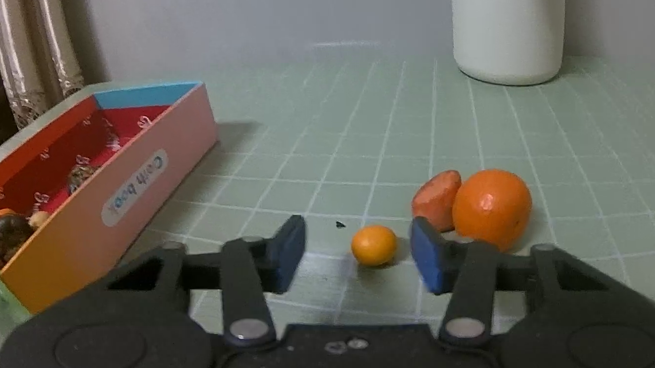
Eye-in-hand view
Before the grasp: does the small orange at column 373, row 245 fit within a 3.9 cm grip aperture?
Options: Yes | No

Yes

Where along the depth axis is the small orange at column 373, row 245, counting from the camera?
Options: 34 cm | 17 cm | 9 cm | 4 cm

17 cm

